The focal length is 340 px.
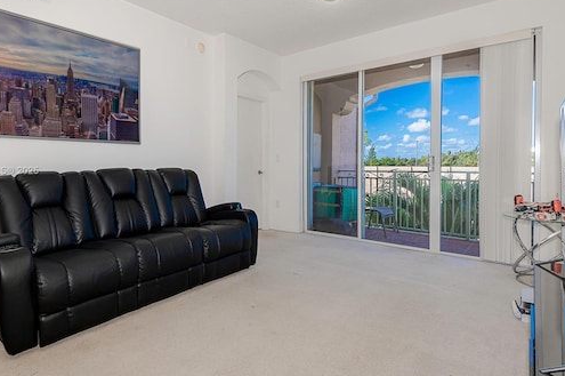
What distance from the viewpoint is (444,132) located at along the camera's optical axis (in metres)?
3.97

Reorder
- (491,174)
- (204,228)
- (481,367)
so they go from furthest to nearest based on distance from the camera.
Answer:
1. (491,174)
2. (204,228)
3. (481,367)

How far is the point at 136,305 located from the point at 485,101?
381 centimetres

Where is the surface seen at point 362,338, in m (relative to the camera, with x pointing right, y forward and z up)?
(0.45, 2.06, -0.87)

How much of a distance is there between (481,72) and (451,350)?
2.95 meters

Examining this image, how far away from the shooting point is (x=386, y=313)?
2.42 metres

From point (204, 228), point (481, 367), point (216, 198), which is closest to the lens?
point (481, 367)

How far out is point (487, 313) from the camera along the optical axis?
2464 mm

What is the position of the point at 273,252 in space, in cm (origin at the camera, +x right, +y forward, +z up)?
(-12, 402, -74)

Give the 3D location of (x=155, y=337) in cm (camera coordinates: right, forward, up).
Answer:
(-75, 199, -87)

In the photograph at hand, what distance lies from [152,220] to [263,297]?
1.19 metres

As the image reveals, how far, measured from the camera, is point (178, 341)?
6.44ft

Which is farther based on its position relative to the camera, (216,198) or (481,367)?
(216,198)

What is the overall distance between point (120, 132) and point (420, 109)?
339 cm

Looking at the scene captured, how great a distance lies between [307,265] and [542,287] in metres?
2.09

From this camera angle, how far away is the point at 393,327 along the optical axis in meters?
2.22

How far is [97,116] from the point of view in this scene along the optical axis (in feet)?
10.2

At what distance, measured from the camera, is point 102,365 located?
1708mm

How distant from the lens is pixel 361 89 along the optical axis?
4534 mm

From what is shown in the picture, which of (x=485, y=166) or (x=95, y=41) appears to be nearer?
(x=95, y=41)

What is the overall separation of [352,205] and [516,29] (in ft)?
8.53

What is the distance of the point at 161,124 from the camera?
3741 millimetres

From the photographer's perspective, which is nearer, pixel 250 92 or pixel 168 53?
pixel 168 53
